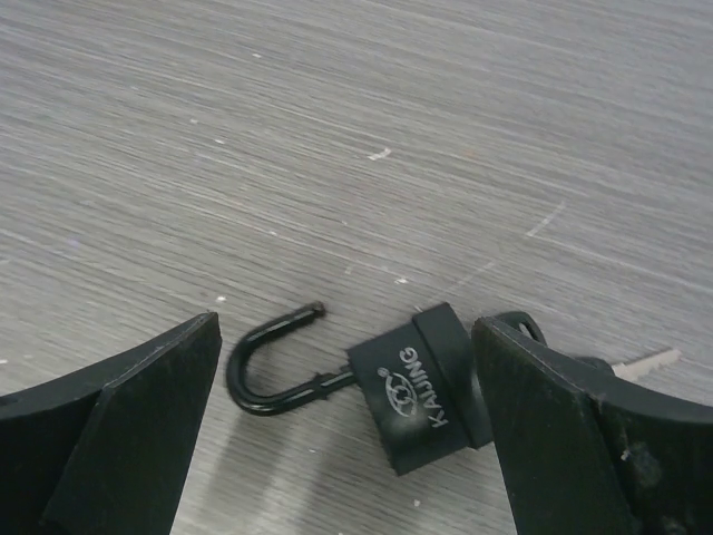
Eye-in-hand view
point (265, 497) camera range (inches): 7.0
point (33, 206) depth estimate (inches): 9.0
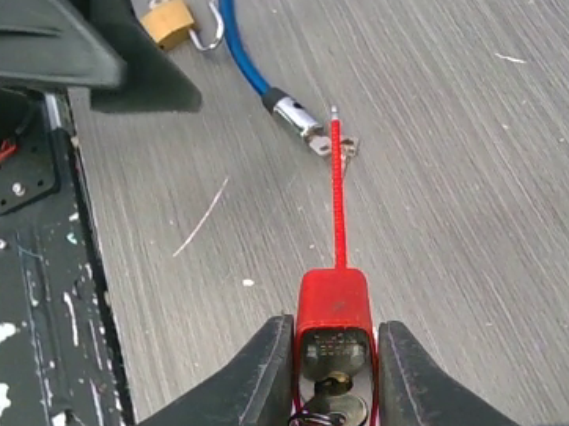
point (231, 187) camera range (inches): 20.5
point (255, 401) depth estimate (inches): 3.6
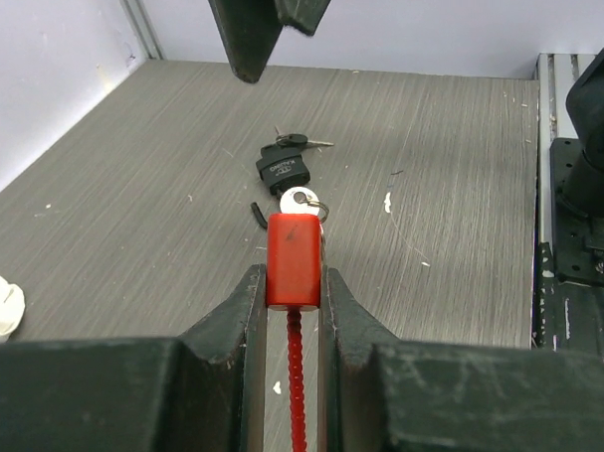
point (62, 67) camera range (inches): 25.9
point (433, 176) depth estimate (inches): 18.4
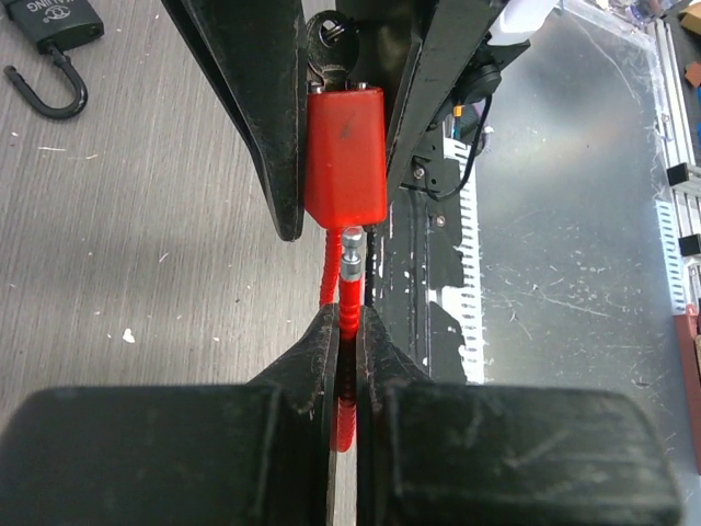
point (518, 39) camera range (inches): 13.1
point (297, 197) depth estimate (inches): 4.3
